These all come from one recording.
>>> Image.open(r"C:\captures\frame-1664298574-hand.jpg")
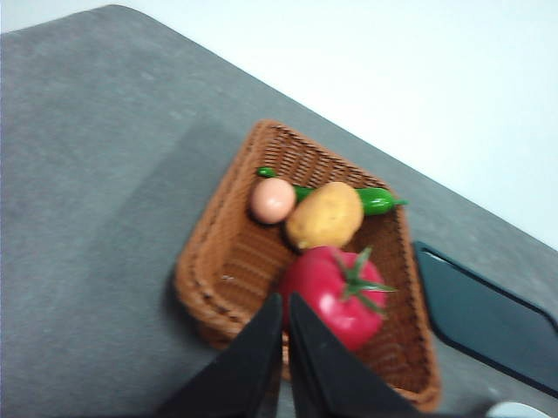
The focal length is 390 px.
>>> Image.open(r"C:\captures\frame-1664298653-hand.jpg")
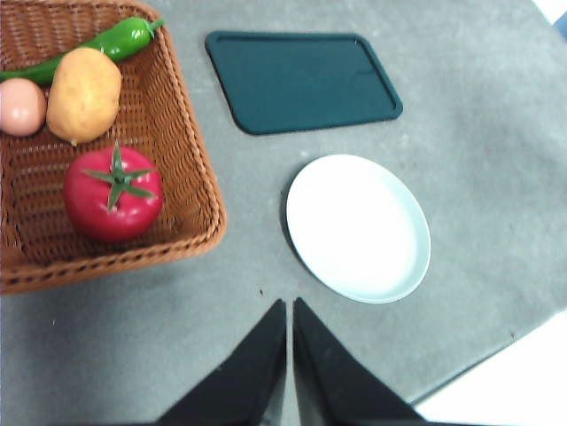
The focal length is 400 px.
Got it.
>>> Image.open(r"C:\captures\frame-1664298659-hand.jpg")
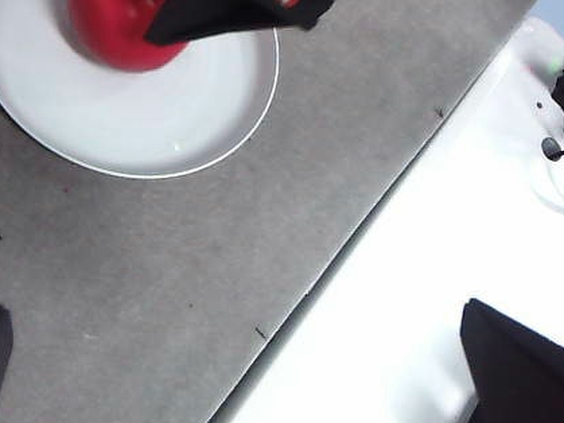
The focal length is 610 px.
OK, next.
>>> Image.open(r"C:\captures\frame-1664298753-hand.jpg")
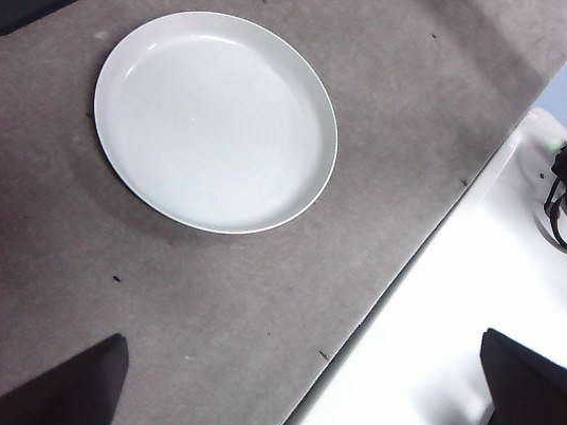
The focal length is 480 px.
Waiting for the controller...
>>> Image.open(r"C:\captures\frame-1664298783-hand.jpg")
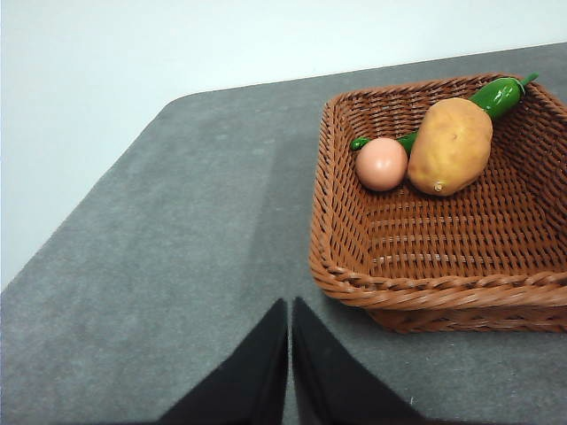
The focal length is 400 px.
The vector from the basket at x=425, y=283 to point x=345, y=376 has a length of 0.122 meters.
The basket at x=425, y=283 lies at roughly 0.189 meters from the camera.
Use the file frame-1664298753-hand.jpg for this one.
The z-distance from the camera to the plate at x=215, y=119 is 0.388 meters.
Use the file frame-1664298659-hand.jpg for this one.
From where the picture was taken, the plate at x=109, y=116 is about 0.355 meters away.
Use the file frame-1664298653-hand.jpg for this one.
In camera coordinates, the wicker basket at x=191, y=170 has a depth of 0.380 meters.
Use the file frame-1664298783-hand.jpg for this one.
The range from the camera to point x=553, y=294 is 0.177 meters.
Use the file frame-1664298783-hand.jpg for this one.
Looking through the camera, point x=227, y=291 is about 0.295 meters away.
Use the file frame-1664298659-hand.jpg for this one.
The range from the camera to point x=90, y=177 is 0.346 meters.
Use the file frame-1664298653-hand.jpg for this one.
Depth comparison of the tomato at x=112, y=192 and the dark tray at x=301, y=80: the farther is the dark tray.
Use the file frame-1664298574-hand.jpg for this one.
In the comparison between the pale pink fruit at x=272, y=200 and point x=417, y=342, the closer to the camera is point x=417, y=342.
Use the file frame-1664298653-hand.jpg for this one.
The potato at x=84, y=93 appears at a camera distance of 0.350 meters.
